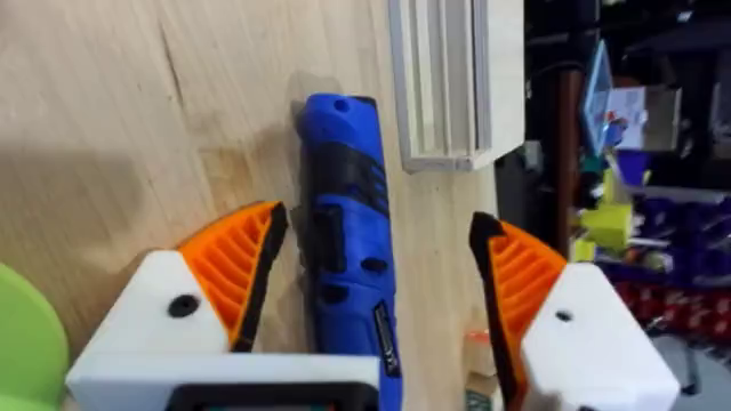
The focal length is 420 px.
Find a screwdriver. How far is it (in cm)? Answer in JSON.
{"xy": [345, 241], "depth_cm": 20.9}
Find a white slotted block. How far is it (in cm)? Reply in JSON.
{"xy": [440, 80], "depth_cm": 28.8}
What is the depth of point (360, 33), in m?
0.252
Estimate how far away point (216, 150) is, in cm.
18.2
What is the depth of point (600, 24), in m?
2.764
